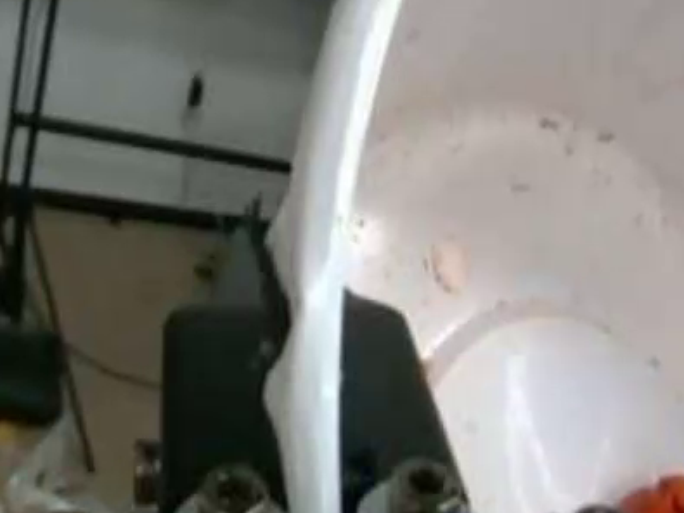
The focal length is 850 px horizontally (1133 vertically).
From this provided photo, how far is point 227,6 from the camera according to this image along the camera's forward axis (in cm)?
301.2

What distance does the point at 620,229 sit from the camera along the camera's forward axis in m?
0.243

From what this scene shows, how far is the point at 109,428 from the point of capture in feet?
7.292

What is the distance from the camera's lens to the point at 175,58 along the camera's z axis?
2988 mm

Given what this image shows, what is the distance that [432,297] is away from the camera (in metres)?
0.217

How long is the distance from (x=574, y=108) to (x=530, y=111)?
0.013 m

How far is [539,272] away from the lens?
233 millimetres

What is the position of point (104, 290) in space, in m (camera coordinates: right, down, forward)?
(-0.790, 0.082, 2.719)

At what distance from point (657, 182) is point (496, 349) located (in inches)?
2.41

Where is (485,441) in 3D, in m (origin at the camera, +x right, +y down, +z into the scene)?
(0.035, 0.034, 0.218)

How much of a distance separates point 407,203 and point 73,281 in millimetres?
2618

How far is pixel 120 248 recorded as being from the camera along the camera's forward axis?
9.769 feet

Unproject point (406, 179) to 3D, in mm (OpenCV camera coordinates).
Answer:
(15, -14, 216)

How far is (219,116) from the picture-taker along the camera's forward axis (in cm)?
317.0

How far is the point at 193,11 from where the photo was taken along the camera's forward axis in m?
2.953

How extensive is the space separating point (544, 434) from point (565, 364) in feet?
0.053
